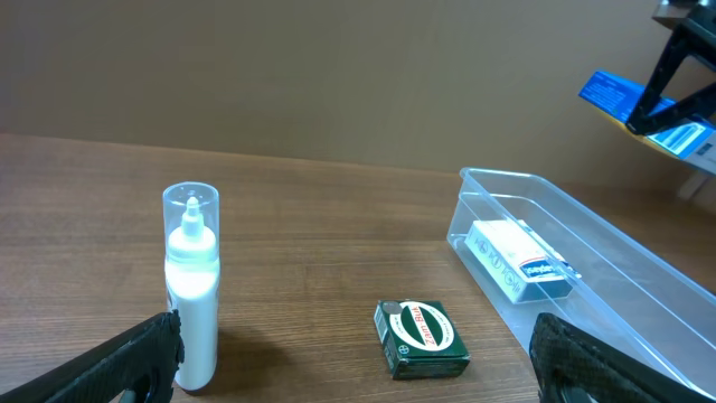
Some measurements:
The range from the camera to the point at (469,377) is 12.0 inches.
The range from the camera to the point at (54,97) is 19.5 inches.
The range from the camera to the point at (678,152) is 11.0 inches.
The range from the camera to the point at (577,380) is 3.0 inches.
The range from the camera to the point at (604,368) is 2.7 inches.
